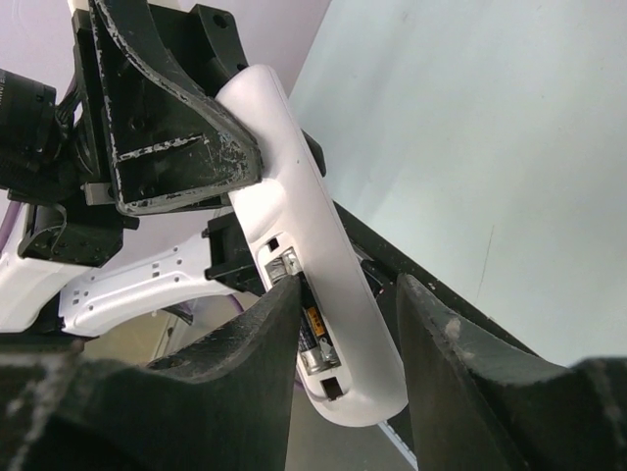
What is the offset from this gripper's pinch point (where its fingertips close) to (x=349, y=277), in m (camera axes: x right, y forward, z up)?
(0.000, 0.001, 0.003)

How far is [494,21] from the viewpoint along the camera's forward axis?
1.341 ft

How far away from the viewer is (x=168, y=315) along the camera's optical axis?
0.855 m

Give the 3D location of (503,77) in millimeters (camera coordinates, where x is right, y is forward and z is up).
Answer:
(183, 390, 152)

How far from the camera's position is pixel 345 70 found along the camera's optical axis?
0.582m

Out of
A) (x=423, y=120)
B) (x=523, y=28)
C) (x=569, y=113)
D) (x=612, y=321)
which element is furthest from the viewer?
(x=423, y=120)

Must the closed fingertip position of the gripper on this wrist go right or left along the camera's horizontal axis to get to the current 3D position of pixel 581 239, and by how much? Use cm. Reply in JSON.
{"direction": "right", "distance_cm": 19.8}

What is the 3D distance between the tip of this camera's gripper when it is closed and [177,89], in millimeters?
100

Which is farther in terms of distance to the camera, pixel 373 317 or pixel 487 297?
pixel 487 297

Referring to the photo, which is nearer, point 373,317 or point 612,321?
point 373,317

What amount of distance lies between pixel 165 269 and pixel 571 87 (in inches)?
16.54

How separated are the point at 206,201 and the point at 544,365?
0.169 m

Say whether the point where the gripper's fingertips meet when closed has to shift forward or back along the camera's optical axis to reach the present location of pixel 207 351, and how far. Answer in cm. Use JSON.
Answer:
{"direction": "back", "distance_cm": 6.7}

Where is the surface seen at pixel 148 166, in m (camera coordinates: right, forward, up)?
(-0.073, 0.193, 0.031)

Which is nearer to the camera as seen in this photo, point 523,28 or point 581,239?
point 581,239

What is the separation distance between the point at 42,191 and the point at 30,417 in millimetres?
288

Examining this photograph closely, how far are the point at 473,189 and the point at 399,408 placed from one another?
0.298 m

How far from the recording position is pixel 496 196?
0.375 metres

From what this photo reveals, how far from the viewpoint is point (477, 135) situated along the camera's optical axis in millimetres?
402

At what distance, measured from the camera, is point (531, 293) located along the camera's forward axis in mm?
336

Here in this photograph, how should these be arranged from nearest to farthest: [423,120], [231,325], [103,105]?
[231,325]
[103,105]
[423,120]

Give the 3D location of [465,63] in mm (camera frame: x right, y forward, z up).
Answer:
(159, 426, 180)

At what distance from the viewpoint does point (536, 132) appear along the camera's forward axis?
1.165 ft

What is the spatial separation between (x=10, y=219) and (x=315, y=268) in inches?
12.63

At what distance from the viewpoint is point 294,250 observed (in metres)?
0.154

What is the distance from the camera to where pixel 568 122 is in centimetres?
33.5

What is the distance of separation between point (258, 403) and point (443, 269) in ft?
1.166
